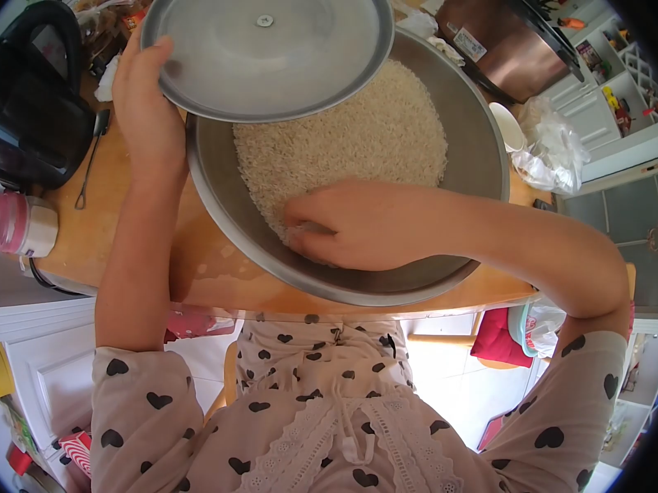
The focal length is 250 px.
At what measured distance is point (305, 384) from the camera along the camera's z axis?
0.976 feet

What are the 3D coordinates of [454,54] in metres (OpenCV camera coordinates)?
(0.225, -0.326, 0.299)

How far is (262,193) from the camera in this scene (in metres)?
0.229

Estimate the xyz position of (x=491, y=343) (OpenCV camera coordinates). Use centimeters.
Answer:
(52.4, 30.4, 64.0)

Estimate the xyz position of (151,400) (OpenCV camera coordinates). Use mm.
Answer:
(-159, 144, 156)

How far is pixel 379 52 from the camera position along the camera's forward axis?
0.131m

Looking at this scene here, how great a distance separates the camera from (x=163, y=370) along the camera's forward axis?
0.188 metres

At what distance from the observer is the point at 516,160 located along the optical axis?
0.318 m

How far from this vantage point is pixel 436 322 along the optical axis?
1.112 m

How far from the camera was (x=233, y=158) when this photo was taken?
21.4cm

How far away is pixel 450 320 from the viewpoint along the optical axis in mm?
1114

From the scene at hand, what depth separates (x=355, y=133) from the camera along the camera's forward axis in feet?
0.804
